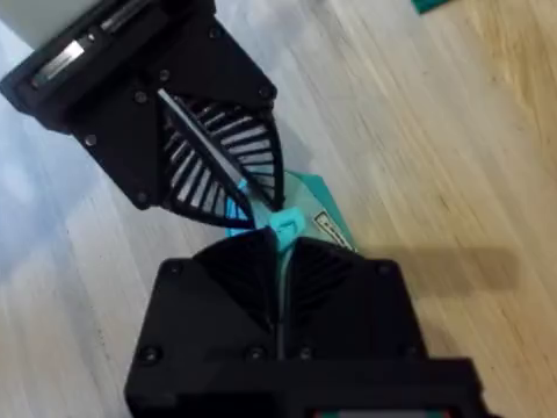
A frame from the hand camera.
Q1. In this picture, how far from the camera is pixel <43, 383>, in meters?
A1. 0.34 m

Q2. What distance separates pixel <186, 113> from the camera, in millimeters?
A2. 200 mm

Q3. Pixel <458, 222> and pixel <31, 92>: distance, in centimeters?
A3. 28 cm

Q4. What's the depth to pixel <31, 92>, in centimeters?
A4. 17 cm

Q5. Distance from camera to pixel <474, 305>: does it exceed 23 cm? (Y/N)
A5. Y

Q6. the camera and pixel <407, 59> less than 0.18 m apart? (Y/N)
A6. N

